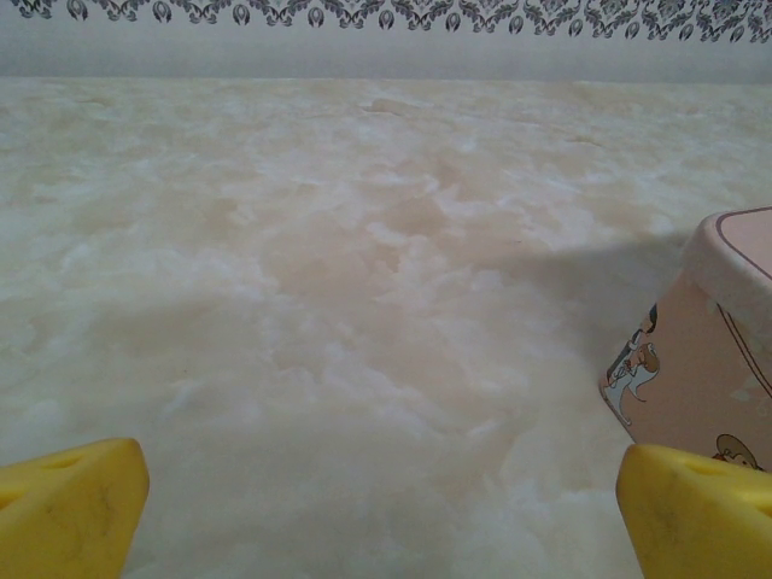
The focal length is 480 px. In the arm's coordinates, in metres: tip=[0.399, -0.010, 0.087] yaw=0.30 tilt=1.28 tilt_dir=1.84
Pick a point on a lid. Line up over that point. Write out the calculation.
Lid: at (727, 253)
Going straight down, the gripper lands: below the picture
Error right in the picture ≈ 0.099 m
Error up in the picture ≈ 0.062 m
Picture right, in the arm's axes = (cos(yaw), sin(yaw)) = (cos(0.30), sin(0.30)) = (0.955, 0.296)
Picture up, in the arm's axes = (-sin(yaw), cos(yaw)) = (-0.296, 0.955)
Move = error right × picture right + error up × picture up = 0.099 × (0.955, 0.296) + 0.062 × (-0.296, 0.955) = (0.076, 0.089) m
New position = tip + move = (0.399, -0.010) + (0.076, 0.089) = (0.475, 0.079) m
Length of the move = √(0.076² + 0.089²) = 0.117 m
Lined up already (within 0.02 m)? 0.117 ≥ 0.02, so no
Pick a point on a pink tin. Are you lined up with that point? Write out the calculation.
Pink tin: at (688, 386)
Going straight down, the gripper lands: below the picture
Error right in the picture ≈ 0.105 m
Error up in the picture ≈ 0.049 m
Picture right, in the arm's axes = (cos(yaw), sin(yaw)) = (cos(0.30), sin(0.30)) = (0.955, 0.296)
Picture up, in the arm's axes = (-sin(yaw), cos(yaw)) = (-0.296, 0.955)
Move = error right × picture right + error up × picture up = 0.105 × (0.955, 0.296) + 0.049 × (-0.296, 0.955) = (0.086, 0.078) m
New position = tip + move = (0.399, -0.010) + (0.086, 0.078) = (0.485, 0.068) m
Length of the move = √(0.086² + 0.078²) = 0.116 m
Lined up (within 0.02 m)? 0.116 ≥ 0.02, so no
